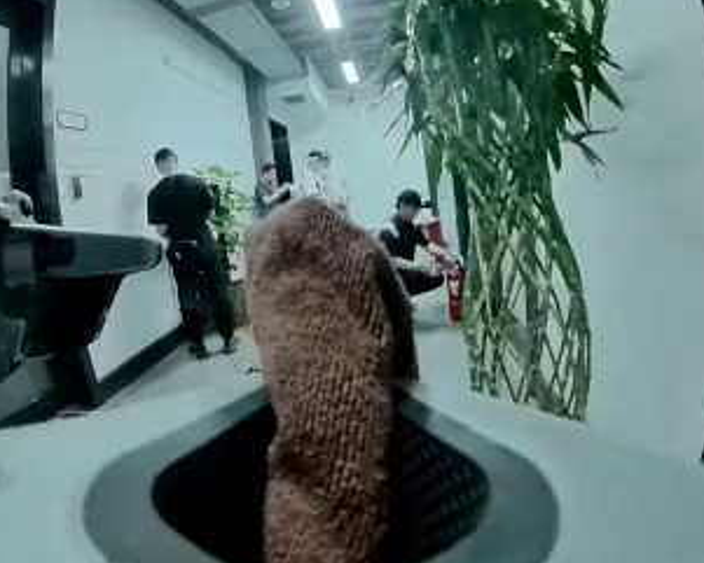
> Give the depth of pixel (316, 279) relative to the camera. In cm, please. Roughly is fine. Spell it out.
Nine centimetres
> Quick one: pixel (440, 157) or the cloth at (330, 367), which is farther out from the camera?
Pixel (440, 157)
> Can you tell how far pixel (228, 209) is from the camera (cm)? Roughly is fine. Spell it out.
Three hundred thirty-three centimetres
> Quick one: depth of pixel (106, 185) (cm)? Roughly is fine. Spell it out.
Two hundred fifteen centimetres
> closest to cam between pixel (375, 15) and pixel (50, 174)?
Pixel (50, 174)
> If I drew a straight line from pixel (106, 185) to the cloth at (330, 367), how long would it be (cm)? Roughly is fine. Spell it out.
Two hundred seventy-nine centimetres
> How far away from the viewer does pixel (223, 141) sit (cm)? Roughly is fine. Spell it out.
Three hundred eighty-seven centimetres
